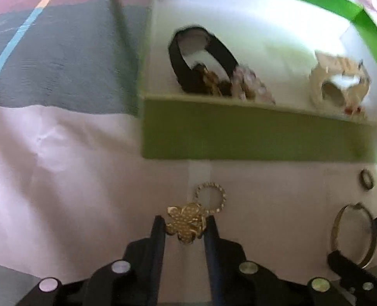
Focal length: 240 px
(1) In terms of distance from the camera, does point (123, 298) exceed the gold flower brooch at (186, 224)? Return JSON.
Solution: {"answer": false}
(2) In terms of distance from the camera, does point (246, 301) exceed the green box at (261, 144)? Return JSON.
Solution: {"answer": false}
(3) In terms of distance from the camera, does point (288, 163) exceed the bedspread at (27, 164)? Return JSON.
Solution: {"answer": true}
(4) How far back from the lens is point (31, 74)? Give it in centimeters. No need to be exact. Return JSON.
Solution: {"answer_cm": 18}
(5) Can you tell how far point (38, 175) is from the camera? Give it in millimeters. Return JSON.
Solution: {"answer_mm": 144}
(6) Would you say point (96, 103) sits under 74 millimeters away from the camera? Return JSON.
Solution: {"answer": false}
